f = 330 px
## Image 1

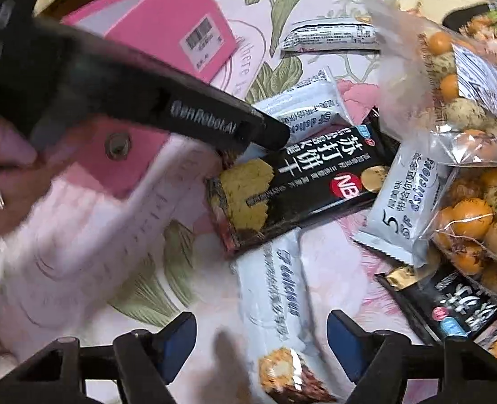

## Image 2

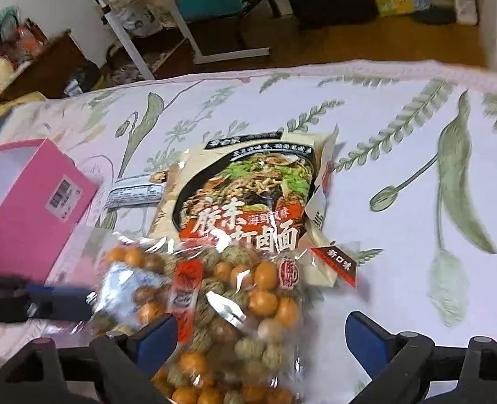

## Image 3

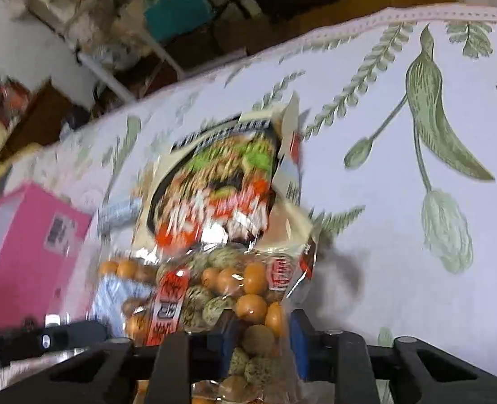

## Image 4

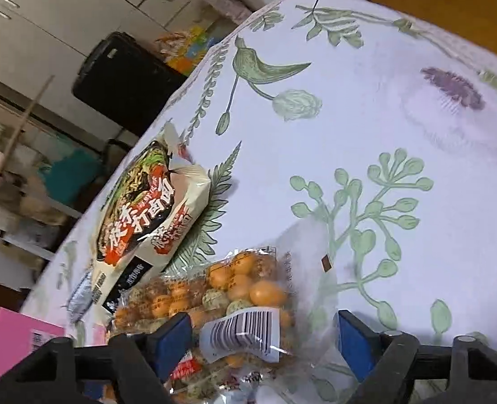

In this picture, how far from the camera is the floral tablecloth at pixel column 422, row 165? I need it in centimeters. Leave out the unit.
16.0

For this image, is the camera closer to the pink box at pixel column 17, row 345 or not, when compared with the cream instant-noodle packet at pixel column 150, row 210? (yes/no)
No.

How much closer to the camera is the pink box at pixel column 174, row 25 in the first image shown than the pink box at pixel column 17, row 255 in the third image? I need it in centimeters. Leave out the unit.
8.6

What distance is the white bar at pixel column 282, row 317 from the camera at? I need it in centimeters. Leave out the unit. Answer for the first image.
15.9

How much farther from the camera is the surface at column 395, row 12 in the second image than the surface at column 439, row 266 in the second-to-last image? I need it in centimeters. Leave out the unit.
113.1

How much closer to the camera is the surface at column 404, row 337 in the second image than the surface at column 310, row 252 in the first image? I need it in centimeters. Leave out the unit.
9.6

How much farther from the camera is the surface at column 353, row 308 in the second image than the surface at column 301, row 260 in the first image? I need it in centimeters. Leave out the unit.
2.8

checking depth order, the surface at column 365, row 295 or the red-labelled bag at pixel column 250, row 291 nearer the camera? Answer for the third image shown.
red-labelled bag at pixel column 250, row 291

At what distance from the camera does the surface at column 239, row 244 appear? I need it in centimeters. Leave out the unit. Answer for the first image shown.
18.7

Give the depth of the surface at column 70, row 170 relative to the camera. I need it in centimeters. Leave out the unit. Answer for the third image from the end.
39.3

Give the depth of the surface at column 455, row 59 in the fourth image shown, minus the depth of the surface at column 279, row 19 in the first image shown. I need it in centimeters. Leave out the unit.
-13.8

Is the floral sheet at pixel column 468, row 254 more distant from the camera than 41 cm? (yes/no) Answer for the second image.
No.

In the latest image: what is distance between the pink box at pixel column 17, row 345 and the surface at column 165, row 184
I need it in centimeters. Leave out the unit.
31.5

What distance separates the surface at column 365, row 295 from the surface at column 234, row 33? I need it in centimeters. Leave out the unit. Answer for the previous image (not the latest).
170.7

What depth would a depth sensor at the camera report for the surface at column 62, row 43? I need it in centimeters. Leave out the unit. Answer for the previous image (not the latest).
175.1

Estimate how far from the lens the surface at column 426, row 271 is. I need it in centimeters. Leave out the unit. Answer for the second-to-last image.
16.4

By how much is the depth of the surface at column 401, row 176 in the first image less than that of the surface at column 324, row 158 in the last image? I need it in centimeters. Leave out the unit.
4.4

